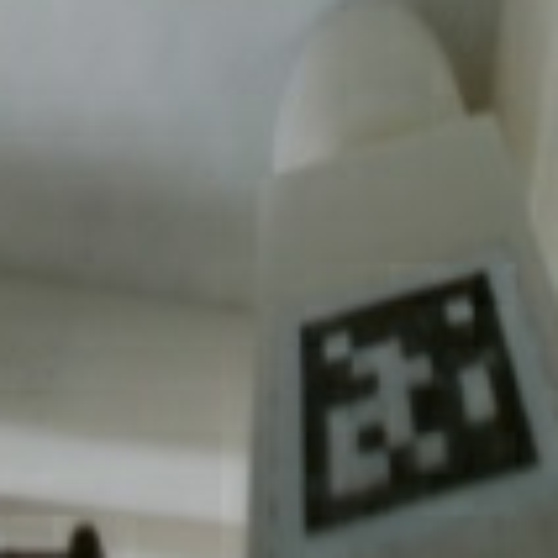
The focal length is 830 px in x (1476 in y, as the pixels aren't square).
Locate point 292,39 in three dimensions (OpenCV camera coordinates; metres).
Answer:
(0.002, -0.022, 0.135)

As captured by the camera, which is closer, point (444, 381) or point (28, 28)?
point (444, 381)

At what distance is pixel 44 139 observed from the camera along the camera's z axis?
14.0 cm

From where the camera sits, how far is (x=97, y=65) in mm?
137

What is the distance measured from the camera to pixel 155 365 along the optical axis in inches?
5.41

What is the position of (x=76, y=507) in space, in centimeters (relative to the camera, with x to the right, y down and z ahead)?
(-2.9, 1.8, 12.9)

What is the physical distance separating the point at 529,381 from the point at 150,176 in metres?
0.081

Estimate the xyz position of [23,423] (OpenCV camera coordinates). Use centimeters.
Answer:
(-3.6, 1.1, 12.7)

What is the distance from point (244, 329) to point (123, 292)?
0.069 feet

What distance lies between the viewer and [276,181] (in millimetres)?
106

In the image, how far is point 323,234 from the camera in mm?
97

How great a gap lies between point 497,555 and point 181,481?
0.227 ft

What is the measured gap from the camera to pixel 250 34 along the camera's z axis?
0.135m

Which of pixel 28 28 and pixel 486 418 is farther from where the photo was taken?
pixel 28 28

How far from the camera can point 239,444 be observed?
0.128m

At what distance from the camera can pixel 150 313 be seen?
0.146 meters

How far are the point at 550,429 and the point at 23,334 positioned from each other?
0.092m

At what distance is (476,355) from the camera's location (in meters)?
0.080

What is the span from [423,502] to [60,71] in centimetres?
8.7

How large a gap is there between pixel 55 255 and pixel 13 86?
0.68 inches
